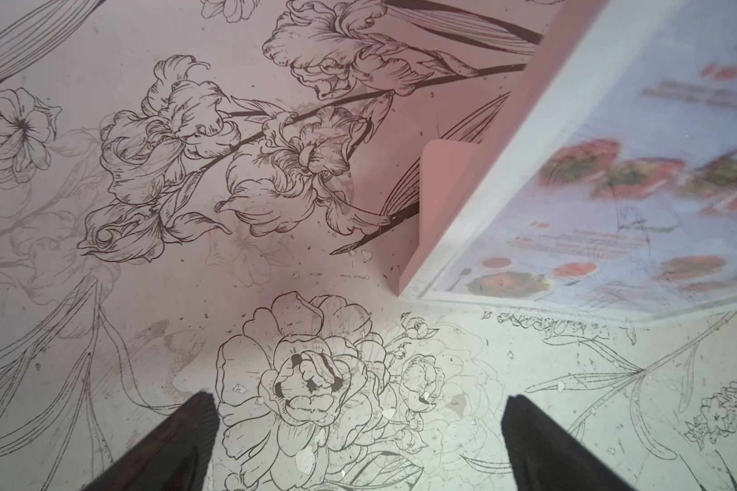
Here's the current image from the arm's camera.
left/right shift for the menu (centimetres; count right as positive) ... 9
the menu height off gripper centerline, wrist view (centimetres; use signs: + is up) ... 5
